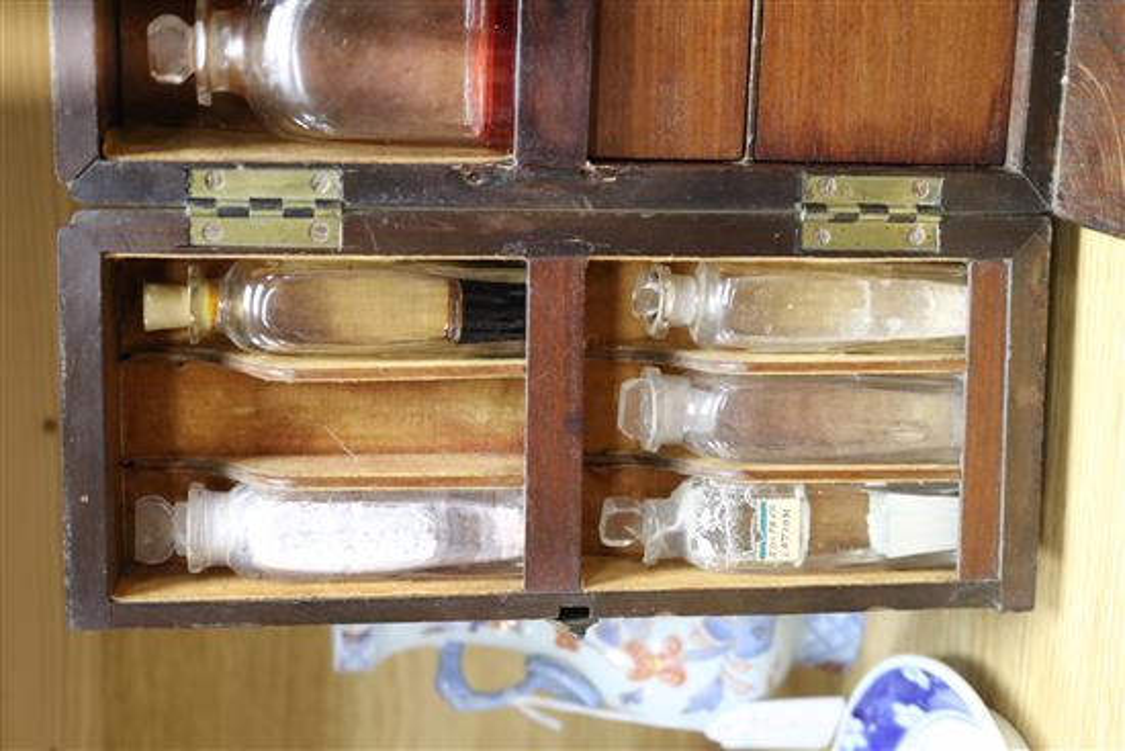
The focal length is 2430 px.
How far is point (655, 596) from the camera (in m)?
0.651
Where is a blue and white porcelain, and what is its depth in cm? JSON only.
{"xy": [622, 664], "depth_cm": 80.1}
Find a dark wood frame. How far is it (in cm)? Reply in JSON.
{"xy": [559, 414], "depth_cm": 64.1}
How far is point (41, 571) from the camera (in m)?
0.763
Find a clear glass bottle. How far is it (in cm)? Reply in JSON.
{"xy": [330, 531], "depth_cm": 65.4}
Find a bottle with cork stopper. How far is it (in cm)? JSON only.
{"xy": [340, 305], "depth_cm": 65.6}
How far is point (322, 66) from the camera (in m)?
0.638
